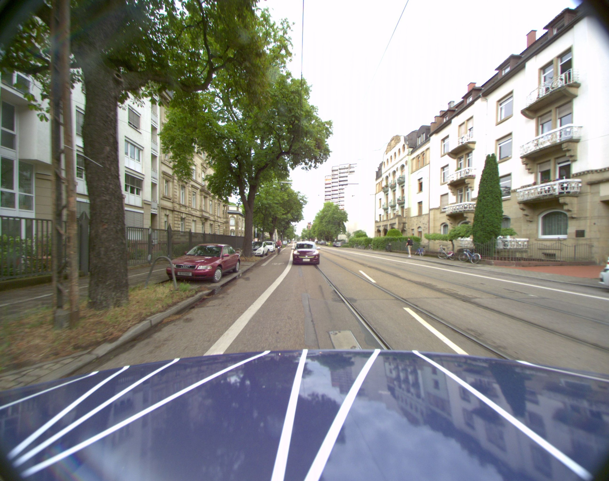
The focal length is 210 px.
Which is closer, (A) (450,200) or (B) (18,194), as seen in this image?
(B) (18,194)

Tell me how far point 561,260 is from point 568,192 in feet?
14.7

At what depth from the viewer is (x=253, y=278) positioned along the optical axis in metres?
9.80

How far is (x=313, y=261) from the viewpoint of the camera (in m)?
13.3

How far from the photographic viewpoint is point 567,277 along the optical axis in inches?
381

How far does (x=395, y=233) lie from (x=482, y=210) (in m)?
15.4

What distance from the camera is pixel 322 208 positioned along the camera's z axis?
76.7 metres

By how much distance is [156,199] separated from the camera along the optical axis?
21.1 m

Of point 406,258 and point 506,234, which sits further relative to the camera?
point 406,258

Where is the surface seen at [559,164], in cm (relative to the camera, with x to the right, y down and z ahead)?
(1991, -615, 1677)

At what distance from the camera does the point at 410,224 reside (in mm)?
33837

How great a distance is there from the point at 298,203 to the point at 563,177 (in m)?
26.4

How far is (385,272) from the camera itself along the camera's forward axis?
11.0 metres

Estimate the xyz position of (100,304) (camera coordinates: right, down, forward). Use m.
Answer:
(-3.78, 1.14, 3.94)

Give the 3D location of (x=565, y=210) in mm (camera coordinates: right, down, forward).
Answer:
(16790, -2125, 13833)

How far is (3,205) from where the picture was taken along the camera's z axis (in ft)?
34.6

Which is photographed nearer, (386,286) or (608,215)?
(386,286)

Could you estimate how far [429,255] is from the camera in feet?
63.9

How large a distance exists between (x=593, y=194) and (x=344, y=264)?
51.0 ft

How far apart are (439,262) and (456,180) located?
12.4m

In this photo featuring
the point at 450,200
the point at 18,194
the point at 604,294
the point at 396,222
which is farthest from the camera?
the point at 396,222

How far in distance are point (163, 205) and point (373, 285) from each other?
2305 cm

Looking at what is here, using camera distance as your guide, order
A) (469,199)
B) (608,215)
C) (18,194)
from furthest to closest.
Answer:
(469,199), (608,215), (18,194)
